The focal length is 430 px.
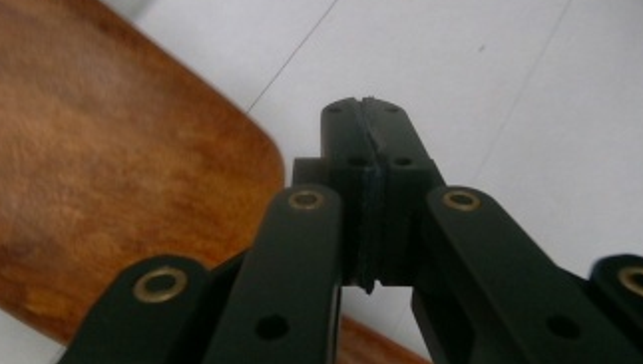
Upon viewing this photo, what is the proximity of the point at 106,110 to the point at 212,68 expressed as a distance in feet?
0.213

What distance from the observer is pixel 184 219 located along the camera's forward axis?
0.392 feet

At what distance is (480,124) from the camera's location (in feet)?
0.607

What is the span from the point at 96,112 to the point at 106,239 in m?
0.035

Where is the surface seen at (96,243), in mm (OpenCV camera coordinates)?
(-59, 16, 114)

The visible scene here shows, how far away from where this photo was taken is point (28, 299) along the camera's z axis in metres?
0.111

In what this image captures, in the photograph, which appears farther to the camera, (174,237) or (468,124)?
(468,124)

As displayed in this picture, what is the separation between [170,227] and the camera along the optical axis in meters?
0.118

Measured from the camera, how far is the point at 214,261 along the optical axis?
0.120m

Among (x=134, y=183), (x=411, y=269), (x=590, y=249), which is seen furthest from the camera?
(x=590, y=249)

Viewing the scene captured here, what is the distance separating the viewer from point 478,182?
178mm

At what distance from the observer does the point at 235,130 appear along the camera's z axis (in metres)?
0.131

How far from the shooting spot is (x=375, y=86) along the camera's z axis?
7.22 inches

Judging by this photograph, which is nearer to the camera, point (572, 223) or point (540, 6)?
point (572, 223)

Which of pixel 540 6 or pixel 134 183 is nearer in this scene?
pixel 134 183

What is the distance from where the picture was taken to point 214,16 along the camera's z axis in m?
0.182

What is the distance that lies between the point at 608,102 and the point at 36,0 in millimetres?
226

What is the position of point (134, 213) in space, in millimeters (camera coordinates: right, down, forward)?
(-50, 9, 116)

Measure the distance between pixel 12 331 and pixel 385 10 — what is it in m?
0.188

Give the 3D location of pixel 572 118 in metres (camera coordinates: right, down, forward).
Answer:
(0.113, -0.029, 0.192)

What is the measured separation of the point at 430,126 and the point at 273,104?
0.218ft

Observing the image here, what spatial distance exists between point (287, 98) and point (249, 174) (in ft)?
0.192

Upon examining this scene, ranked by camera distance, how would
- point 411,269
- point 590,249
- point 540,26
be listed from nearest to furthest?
point 411,269
point 590,249
point 540,26
